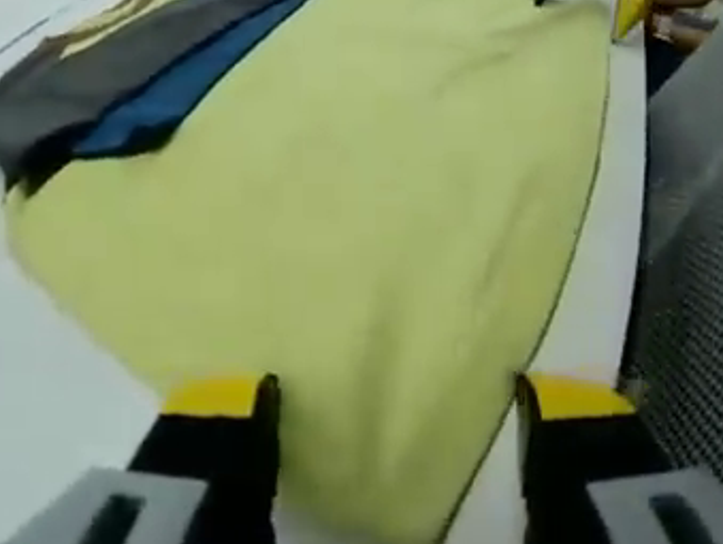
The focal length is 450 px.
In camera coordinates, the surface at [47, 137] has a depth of 196mm.
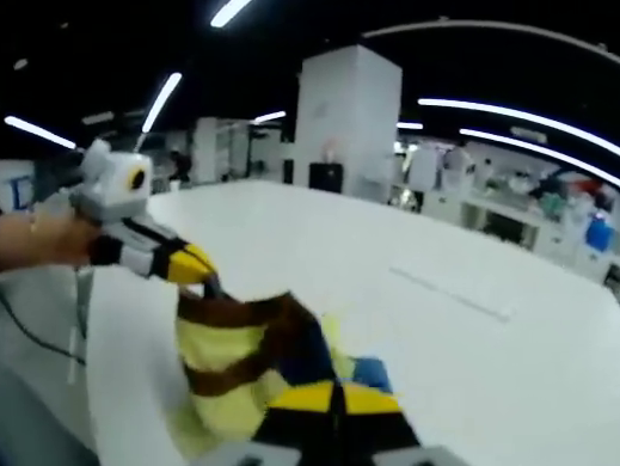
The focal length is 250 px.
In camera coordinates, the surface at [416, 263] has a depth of 542mm.
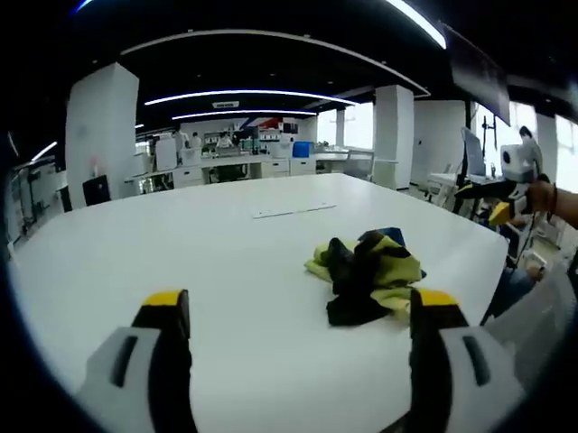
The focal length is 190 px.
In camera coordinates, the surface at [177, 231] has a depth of 473mm.
